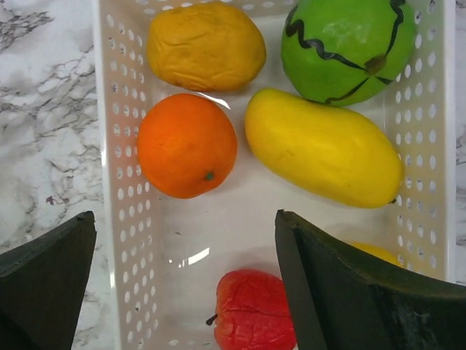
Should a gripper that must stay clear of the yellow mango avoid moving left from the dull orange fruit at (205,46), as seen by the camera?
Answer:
No.
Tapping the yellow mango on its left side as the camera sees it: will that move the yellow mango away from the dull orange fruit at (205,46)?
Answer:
Yes.
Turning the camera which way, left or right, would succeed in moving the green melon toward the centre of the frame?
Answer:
Right.
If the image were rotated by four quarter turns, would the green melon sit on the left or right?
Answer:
Right.
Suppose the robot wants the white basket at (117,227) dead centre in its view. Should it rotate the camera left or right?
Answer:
Left.
